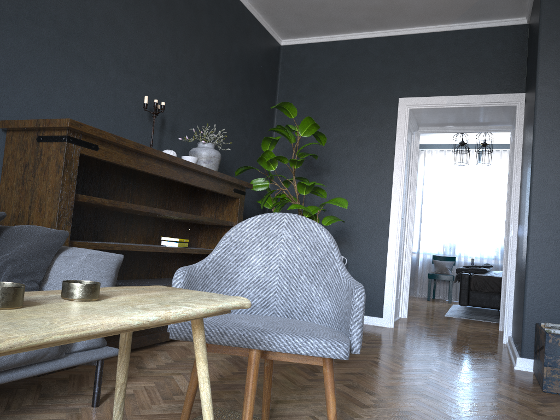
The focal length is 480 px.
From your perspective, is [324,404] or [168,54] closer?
[324,404]

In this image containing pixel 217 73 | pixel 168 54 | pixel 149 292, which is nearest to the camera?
pixel 149 292

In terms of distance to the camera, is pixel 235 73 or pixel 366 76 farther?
pixel 366 76

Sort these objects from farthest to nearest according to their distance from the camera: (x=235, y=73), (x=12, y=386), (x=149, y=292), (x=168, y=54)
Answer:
1. (x=235, y=73)
2. (x=168, y=54)
3. (x=12, y=386)
4. (x=149, y=292)

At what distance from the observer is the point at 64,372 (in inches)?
89.4

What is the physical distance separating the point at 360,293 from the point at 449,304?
6.92 meters

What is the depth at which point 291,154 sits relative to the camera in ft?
17.4

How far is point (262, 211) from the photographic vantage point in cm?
526

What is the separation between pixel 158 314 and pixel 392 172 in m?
4.32

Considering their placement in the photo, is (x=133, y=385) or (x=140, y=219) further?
(x=140, y=219)

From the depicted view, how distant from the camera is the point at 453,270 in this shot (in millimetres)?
8794

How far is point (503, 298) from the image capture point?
521 cm

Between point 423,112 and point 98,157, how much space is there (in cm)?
372

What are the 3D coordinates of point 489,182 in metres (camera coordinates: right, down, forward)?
(3.78, -0.63, 8.74)

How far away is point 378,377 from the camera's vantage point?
2715 mm

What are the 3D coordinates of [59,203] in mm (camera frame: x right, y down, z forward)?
(-1011, -64, 2227)

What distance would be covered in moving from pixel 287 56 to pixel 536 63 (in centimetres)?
274

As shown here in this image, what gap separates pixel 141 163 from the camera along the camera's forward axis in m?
2.74

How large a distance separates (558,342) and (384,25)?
3.47 metres

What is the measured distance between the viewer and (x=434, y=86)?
4.78m

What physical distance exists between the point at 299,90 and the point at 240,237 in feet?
12.4

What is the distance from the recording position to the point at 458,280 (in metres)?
6.71

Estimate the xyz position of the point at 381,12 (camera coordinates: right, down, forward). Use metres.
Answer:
(0.98, -1.96, 4.65)
